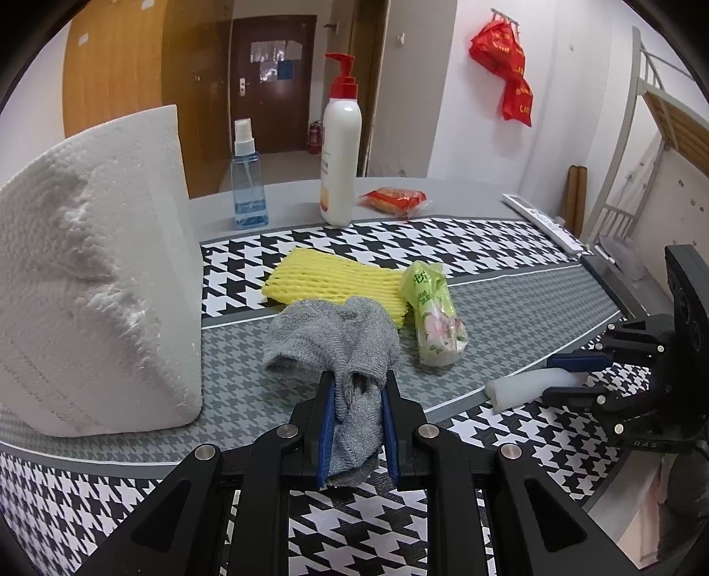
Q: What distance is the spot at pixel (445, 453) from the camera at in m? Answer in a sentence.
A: The spot at pixel (445, 453) has a depth from the camera of 0.067 metres.
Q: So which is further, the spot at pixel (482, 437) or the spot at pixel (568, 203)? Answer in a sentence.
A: Given the spot at pixel (482, 437) and the spot at pixel (568, 203), the farther one from the lens is the spot at pixel (568, 203).
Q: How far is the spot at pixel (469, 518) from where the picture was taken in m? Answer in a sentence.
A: From the lens, the spot at pixel (469, 518) is about 0.044 metres away.
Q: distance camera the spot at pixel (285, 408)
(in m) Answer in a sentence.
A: The spot at pixel (285, 408) lies at roughly 0.154 metres from the camera.
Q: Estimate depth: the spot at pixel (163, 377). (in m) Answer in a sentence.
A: The camera sees the spot at pixel (163, 377) at a depth of 0.102 metres.
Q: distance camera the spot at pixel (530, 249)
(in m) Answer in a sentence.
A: The scene depth at the spot at pixel (530, 249) is 0.333 metres.
